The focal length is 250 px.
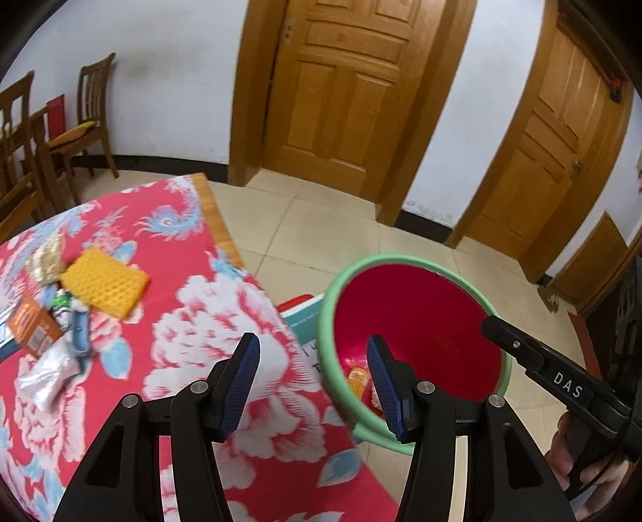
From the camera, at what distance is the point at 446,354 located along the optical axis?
1.173 feet

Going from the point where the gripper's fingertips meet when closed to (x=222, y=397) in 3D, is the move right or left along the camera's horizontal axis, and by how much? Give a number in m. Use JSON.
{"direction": "left", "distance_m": 0.031}

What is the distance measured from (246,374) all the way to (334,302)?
0.168 metres

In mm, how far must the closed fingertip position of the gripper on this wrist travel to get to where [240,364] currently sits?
50

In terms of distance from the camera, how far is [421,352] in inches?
16.40

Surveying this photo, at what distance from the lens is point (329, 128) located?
123.8 cm

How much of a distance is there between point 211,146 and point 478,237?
1.831m

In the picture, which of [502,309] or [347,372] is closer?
[347,372]

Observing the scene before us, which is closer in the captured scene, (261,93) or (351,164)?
(261,93)

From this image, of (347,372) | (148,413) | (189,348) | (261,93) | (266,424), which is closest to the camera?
(148,413)

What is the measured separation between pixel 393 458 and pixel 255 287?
0.687 m

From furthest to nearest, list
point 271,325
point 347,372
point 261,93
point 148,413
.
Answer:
point 261,93 > point 347,372 > point 271,325 > point 148,413

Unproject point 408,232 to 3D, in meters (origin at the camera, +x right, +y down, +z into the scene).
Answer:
(0.538, -0.246, 1.353)

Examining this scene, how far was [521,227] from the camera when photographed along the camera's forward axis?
1308 millimetres

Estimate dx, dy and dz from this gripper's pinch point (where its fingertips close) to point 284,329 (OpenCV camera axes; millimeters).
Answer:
(-26, 12, 80)

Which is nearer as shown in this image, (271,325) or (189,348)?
(189,348)

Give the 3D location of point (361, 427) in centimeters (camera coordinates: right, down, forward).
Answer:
(4.3, 14.2, 19.7)

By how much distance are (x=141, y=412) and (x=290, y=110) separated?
4.969 feet

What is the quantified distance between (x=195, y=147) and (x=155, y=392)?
1.458 meters

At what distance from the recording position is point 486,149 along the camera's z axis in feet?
2.946

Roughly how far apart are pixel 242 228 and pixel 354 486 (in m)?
1.106

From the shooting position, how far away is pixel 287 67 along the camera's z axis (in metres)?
1.009

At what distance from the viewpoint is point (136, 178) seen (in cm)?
124.5

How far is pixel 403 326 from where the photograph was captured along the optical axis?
1.352ft

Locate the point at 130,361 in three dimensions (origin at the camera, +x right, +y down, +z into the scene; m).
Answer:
(-0.149, 0.070, 0.150)

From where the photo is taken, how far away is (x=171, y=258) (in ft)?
0.747

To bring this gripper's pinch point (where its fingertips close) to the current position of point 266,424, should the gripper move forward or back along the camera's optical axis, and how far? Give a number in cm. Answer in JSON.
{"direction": "forward", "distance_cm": 1.9}
